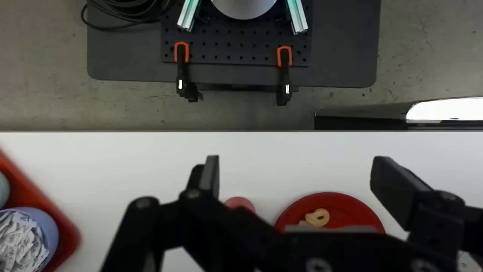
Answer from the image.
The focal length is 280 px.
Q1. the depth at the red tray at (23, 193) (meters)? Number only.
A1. 0.641

